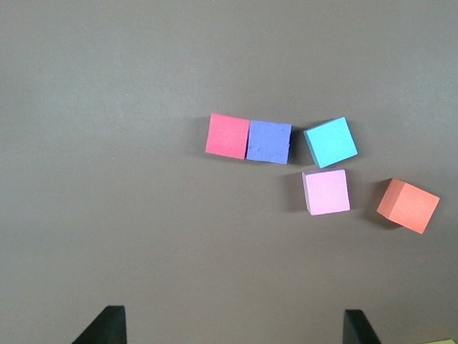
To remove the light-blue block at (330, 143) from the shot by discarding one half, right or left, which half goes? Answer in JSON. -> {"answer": "right"}
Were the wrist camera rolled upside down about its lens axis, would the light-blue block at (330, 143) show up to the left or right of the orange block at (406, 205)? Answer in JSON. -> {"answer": "right"}
